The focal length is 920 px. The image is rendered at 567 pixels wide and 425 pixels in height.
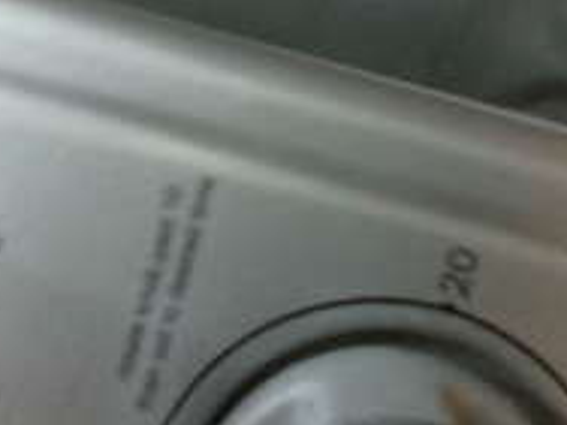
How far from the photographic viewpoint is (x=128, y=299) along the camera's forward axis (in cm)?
8.2

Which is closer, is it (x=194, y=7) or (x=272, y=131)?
(x=272, y=131)

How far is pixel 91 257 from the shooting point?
0.267ft

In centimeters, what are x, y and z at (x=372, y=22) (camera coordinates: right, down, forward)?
(3.3, -7.1, 34.0)

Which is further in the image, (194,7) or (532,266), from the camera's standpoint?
(194,7)

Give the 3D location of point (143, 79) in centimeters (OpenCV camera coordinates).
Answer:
(-1.2, -1.2, 8.0)

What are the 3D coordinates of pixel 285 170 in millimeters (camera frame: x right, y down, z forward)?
(0, -4, 80)

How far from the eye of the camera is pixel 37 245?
0.081 m

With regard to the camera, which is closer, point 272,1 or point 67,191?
point 67,191

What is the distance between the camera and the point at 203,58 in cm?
8.0

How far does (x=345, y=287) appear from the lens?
8.1 centimetres

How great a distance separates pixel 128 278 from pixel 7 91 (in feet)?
0.063

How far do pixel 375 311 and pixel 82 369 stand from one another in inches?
1.03

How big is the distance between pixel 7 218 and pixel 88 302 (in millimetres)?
10

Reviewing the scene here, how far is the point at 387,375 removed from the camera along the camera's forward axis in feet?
0.264

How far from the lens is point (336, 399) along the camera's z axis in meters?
0.079

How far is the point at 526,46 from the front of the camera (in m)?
0.339

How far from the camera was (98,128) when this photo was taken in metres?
0.080

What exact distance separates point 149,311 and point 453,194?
2.9cm

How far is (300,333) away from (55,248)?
0.074 feet
